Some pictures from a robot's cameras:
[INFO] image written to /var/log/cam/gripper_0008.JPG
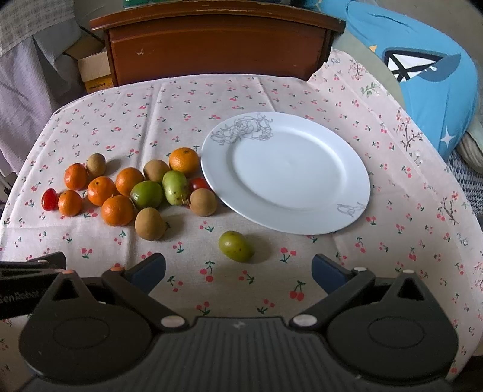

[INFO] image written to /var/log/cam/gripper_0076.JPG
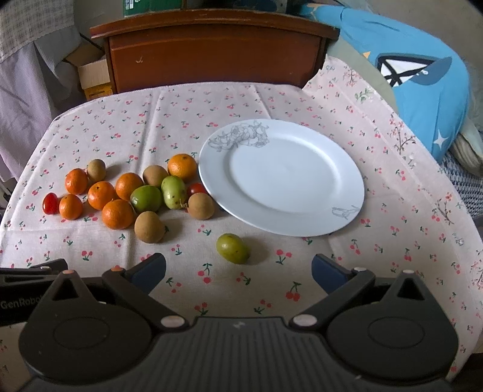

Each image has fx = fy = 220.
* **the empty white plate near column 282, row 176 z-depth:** 0.27 m
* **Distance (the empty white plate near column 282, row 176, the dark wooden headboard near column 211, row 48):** 0.31 m
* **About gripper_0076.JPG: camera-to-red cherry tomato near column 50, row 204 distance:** 0.20 m
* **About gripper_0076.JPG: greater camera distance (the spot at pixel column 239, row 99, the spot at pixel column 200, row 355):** the spot at pixel column 239, row 99
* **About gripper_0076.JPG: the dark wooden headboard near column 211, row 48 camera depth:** 0.36 m
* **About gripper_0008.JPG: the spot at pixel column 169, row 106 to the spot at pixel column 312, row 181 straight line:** 0.25 m
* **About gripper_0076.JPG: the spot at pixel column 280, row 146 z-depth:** 0.30 m
